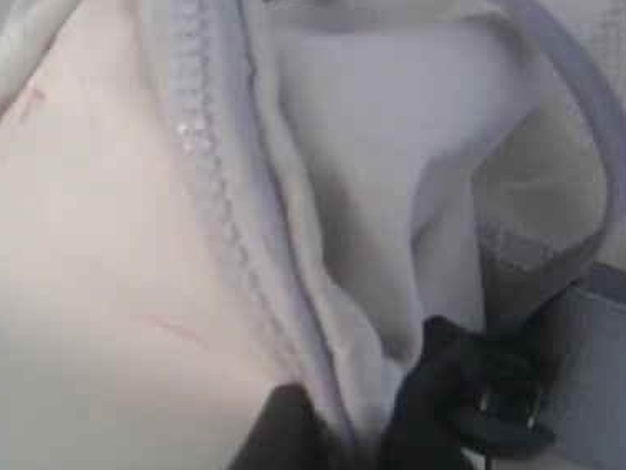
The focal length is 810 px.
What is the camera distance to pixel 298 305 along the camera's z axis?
0.10m

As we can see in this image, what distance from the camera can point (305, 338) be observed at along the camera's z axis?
4.01 inches

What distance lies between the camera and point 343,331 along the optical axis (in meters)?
0.10

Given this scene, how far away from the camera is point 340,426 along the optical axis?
10.2 cm

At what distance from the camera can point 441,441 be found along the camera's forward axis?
9.7 cm
